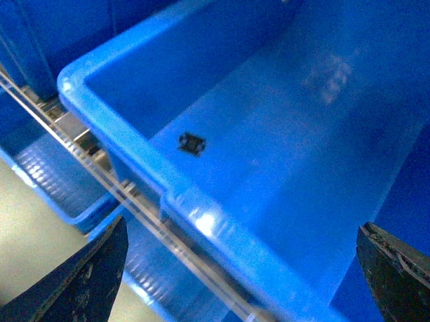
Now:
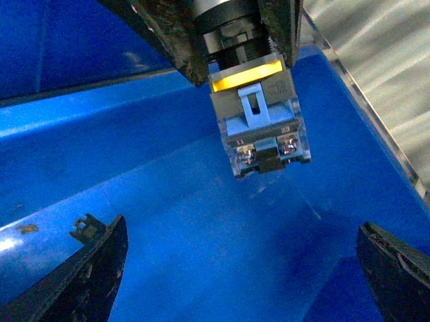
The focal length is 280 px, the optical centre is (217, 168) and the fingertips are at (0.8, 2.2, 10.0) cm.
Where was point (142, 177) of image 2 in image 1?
[217, 97]
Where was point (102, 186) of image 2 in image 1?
[188, 111]
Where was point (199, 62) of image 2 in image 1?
out of view
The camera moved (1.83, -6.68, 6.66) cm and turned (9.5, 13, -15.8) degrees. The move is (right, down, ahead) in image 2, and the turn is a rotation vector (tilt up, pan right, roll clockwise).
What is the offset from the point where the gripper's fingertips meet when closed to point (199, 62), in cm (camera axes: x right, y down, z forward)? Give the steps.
In image 1: out of view, so can't triangulate
Depth: about 11.1 cm
Right of the camera = (x - centre x) * depth / focal length = (199 - 217) * 11.1 / 280 = -0.7 cm
Down from the camera = (y - centre y) * depth / focal length = (62 - 168) * 11.1 / 280 = -4.2 cm
Offset = (right, down, depth) - fingertips = (-0.7, -4.2, 11.1) - (0.8, 2.2, 10.0) = (-1.5, -6.4, 1.1) cm
Between the fingers? no
